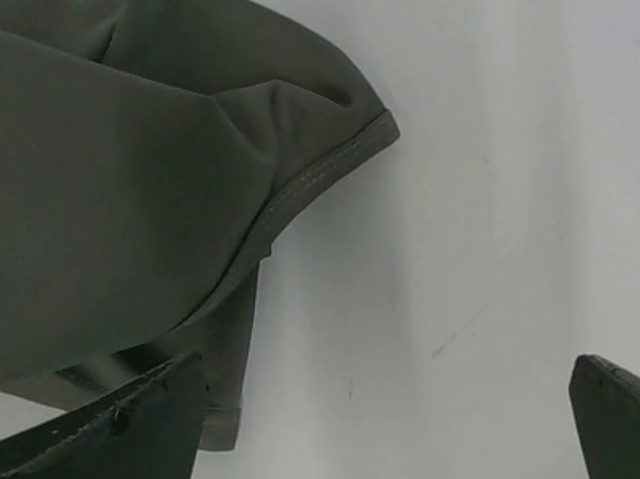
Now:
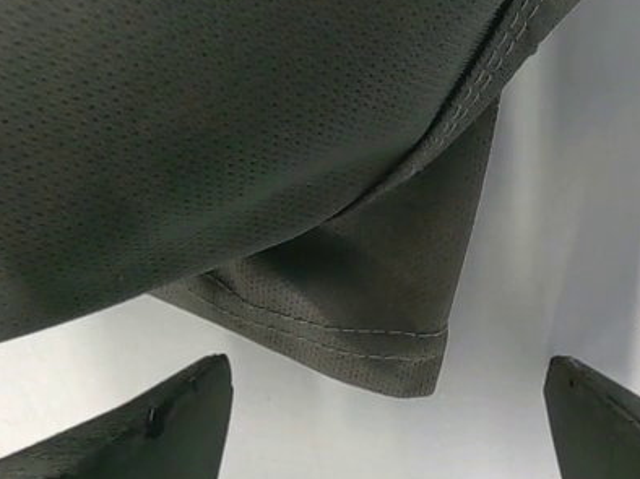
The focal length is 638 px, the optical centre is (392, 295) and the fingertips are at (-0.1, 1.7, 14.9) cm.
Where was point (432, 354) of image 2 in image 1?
[233, 421]
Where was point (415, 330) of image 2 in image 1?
[220, 406]
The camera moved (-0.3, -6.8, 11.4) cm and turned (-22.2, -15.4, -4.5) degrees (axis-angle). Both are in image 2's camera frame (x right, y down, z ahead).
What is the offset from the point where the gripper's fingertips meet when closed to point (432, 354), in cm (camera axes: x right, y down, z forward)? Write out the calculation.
Same point in image 1: (233, 421)
Lens distortion: small
Without the rotation = (233, 421) rotated by (22.2, 15.4, 4.5) degrees = (410, 164)
Parallax in y = 164 - 354 = -190 px
Pixels from centre = 164 - 295 = -131 px
Depth = (focal length * move down - pixels from centre * move ahead) / parallax = (638 * (-6.8) - (-131) * 11.4) / (-190) = (-4338.4 - (-1493.4)) / (-190) = -2845 / (-190) = 15.0 cm
Right of the camera = (x - centre x) * depth / focal length = (432 - 392) * 15.0 / 638 = 0.9 cm
Down from the camera = (y - centre y) * depth / focal length = (354 - 295) * 15.0 / 638 = 1.4 cm
From the fingertips = (right, down, depth) - fingertips = (0.9, 1.4, 15.0) - (-0.1, 1.7, 14.9) = (1.0, -0.3, 0.1) cm
Between the fingers? yes
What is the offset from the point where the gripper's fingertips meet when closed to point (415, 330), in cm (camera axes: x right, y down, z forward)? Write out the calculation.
Same point in image 1: (220, 406)
Lens distortion: small
Without the rotation = (220, 406) rotated by (22.2, 15.4, 4.5) degrees = (398, 148)
Parallax in y = 148 - 330 = -182 px
Pixels from centre = 148 - 295 = -147 px
Depth = (focal length * move down - pixels from centre * move ahead) / parallax = (638 * (-6.8) - (-147) * 11.4) / (-182) = (-4338.4 - (-1675.8)) / (-182) = -2662.6 / (-182) = 14.6 cm
Right of the camera = (x - centre x) * depth / focal length = (415 - 392) * 14.6 / 638 = 0.5 cm
Down from the camera = (y - centre y) * depth / focal length = (330 - 295) * 14.6 / 638 = 0.8 cm
From the fingertips = (right, down, depth) - fingertips = (0.5, 0.8, 14.6) - (-0.1, 1.7, 14.9) = (0.6, -0.9, -0.3) cm
Between the fingers? yes
